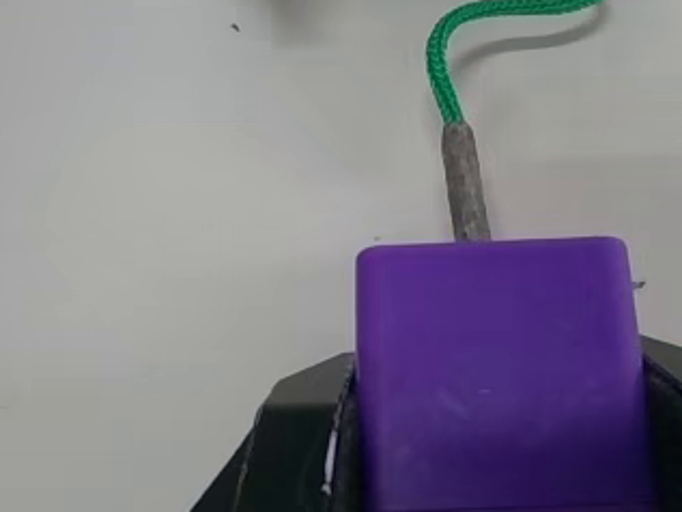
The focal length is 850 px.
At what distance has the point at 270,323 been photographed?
0.359 feet

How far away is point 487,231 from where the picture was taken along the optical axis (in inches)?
4.32

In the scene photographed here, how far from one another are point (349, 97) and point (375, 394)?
54mm

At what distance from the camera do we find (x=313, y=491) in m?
0.07

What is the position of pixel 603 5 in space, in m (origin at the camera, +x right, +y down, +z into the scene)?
(0.039, -0.037, 0.125)

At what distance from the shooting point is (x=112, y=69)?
0.13 metres

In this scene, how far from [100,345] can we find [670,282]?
0.242 ft

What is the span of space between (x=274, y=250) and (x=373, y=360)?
34 millimetres

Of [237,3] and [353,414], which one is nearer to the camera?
[353,414]

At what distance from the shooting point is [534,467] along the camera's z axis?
0.08 m

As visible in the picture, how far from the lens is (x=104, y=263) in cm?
11.6

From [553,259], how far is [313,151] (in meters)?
0.04

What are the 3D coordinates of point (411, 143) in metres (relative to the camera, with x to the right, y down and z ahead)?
(0.010, -0.016, 0.118)

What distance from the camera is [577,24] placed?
12.3cm

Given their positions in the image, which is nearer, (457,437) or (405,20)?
(457,437)

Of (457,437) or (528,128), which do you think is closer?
(457,437)

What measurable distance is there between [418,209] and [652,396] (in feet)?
0.15

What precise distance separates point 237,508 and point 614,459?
0.115 ft

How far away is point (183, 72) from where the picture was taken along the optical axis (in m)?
0.13

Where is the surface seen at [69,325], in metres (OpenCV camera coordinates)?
(-0.035, 0.009, 0.113)

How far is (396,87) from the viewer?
122 mm
